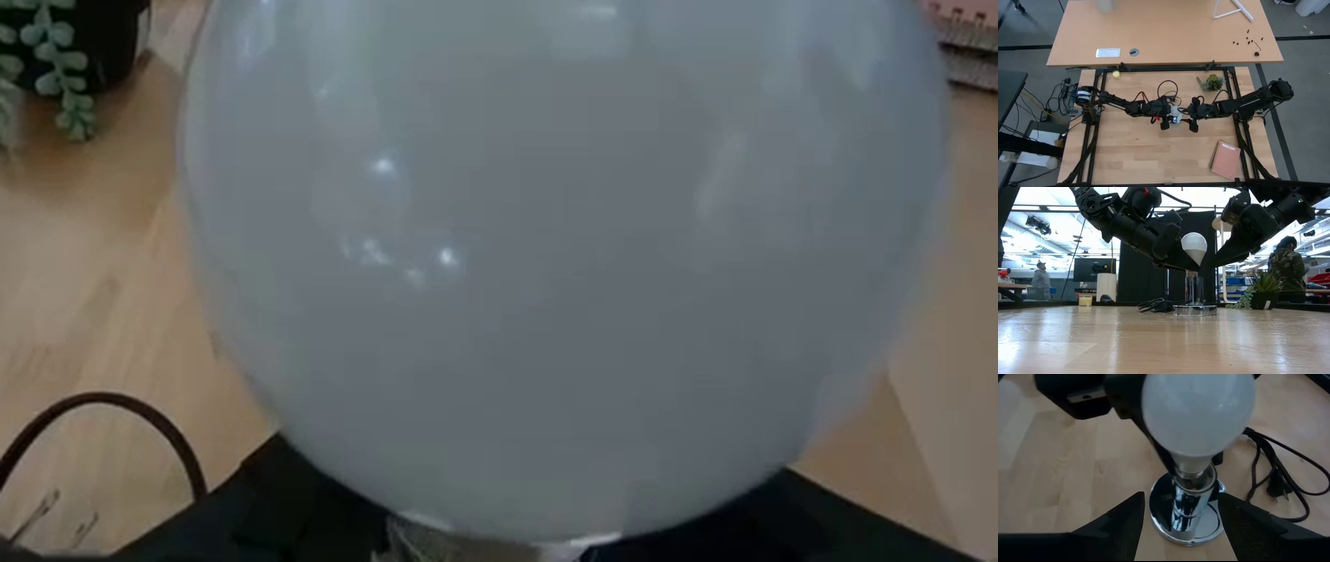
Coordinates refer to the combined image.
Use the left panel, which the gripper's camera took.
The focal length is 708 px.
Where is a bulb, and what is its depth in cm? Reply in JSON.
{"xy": [567, 192], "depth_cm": 5.1}
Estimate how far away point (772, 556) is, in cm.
5.9
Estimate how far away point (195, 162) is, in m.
0.063
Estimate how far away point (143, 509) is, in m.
0.203
